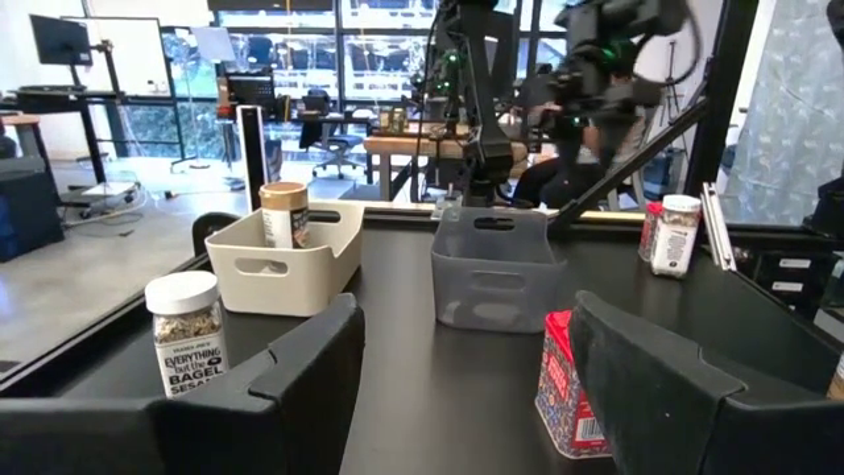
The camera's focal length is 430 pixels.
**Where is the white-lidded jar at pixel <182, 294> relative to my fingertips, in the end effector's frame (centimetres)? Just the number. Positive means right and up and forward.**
[-19.9, -9.5, 19.8]

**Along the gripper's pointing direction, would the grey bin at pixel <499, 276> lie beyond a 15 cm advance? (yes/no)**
Yes.

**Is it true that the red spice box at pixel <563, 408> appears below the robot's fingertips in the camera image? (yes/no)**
Yes.

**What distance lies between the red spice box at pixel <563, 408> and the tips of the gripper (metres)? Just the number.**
0.256

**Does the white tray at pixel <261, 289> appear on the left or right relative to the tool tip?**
left

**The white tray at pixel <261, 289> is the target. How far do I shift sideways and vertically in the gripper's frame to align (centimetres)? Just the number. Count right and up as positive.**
[-20.4, -16.7]

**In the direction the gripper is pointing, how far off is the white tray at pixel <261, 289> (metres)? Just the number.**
0.353

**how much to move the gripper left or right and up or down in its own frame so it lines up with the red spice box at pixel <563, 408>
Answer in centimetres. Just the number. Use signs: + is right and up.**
[9.3, -17.3]

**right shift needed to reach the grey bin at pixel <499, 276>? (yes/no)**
Yes.

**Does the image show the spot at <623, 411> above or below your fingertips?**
Below.

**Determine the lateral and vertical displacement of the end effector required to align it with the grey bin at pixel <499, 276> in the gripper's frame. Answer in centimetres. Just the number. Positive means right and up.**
[6.8, -13.9]

